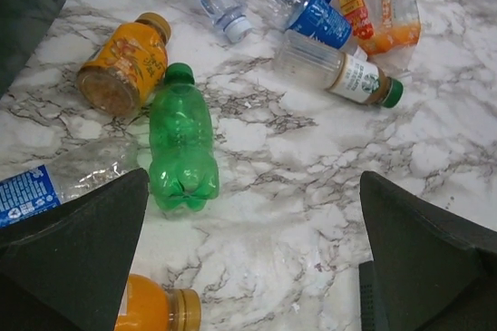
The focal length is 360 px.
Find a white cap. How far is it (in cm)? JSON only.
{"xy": [237, 30], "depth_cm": 43.1}
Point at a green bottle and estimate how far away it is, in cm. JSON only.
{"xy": [182, 170], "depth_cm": 28.9}
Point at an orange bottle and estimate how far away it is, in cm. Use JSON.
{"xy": [154, 317], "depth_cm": 24.9}
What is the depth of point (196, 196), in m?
0.30
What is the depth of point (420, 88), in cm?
55.0
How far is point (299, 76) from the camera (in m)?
0.46
